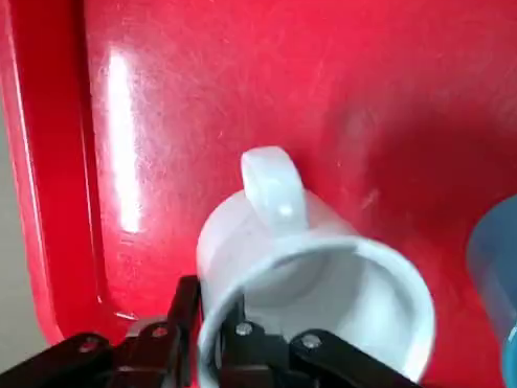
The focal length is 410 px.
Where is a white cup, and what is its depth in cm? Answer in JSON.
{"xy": [274, 246], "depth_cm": 12.8}
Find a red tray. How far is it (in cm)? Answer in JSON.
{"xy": [382, 46], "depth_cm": 17.0}
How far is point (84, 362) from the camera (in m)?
0.10
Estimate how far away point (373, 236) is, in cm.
19.7
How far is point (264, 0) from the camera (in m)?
0.18
